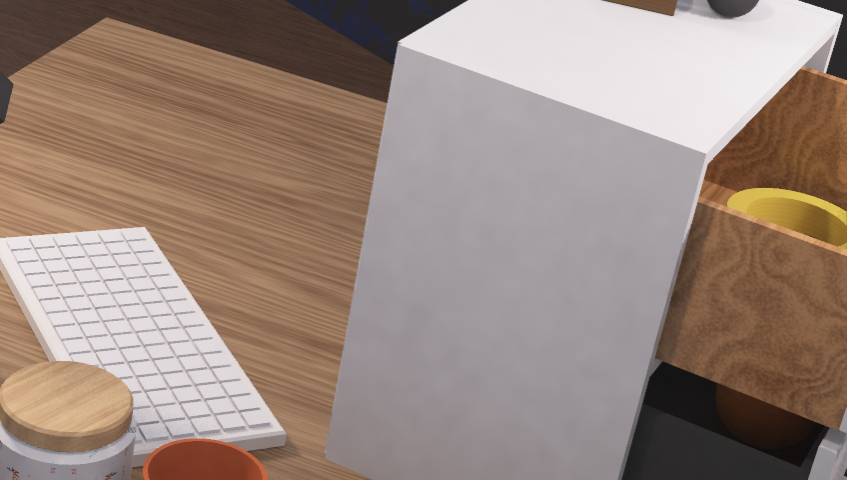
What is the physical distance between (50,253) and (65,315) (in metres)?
0.09

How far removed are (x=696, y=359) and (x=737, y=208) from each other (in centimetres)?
20.2

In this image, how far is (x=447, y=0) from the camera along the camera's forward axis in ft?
13.71

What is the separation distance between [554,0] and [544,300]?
0.752ft

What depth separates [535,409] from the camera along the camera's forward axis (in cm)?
120.3

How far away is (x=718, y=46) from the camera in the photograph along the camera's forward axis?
124.8 centimetres

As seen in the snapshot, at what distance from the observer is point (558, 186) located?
1135 mm

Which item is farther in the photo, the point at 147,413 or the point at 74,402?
the point at 147,413

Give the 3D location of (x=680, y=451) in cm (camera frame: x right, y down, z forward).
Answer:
(16.7, 13.7, 118.7)

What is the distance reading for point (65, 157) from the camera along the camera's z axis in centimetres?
163.2

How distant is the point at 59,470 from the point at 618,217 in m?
0.37

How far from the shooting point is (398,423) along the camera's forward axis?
1257 mm

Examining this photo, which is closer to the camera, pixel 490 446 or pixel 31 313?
pixel 490 446

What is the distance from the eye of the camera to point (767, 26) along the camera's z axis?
130.1 cm

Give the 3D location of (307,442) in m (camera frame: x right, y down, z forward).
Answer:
(-0.083, 0.145, 1.311)

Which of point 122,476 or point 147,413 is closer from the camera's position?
point 122,476

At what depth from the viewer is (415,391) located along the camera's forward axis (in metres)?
1.24

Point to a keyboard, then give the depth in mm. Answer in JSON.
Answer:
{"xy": [137, 335], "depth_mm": 1367}
